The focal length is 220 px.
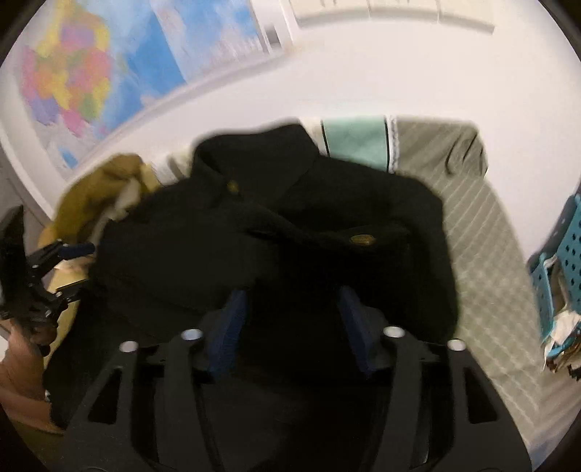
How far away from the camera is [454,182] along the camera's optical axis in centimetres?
19.1

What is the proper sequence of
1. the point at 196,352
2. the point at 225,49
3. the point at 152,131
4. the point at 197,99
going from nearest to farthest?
the point at 196,352 < the point at 225,49 < the point at 197,99 < the point at 152,131

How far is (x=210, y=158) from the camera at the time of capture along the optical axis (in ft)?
0.90

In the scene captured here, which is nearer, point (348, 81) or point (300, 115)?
point (348, 81)

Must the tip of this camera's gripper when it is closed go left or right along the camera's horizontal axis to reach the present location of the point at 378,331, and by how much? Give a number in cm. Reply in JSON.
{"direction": "right", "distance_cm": 3.3}

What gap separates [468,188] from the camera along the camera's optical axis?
178 mm

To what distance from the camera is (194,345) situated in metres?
0.07

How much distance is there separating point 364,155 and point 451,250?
0.17 metres

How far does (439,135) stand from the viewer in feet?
0.74

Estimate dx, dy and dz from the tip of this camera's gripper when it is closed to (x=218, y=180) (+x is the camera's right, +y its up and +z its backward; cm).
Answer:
(-8.9, 10.2, -12.7)

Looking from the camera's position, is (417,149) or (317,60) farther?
(417,149)

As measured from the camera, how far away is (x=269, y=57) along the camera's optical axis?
211 millimetres

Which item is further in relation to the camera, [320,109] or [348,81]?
[320,109]

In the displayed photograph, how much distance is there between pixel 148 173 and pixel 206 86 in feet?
0.78

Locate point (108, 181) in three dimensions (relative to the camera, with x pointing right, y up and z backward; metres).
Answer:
(-0.342, 0.101, -0.309)

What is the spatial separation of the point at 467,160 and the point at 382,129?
0.424 feet

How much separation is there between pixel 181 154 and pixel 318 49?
28.3cm

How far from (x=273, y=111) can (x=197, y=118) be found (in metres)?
0.12

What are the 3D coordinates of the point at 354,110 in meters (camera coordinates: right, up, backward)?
(0.081, 0.159, -0.249)

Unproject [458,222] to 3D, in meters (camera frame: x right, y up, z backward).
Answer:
(0.152, 0.012, -0.163)

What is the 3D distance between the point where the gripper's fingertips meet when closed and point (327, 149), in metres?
0.22

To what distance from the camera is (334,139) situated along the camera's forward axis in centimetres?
27.3

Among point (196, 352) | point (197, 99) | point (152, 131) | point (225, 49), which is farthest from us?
point (152, 131)

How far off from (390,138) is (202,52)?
275 millimetres

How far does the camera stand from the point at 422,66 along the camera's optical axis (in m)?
0.18

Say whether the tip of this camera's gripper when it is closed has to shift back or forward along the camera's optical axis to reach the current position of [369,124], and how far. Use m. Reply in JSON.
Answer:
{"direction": "forward", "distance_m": 0.122}

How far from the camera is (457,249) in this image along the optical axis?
152mm
